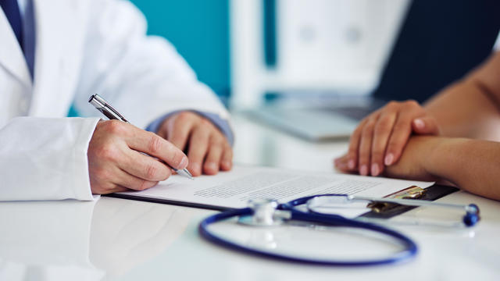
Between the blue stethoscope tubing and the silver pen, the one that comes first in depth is the blue stethoscope tubing.
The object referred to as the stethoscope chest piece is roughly 4.1 cm long.
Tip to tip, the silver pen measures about 13.4 cm.
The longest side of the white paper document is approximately 31.5 cm.
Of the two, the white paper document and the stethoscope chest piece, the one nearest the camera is the stethoscope chest piece.
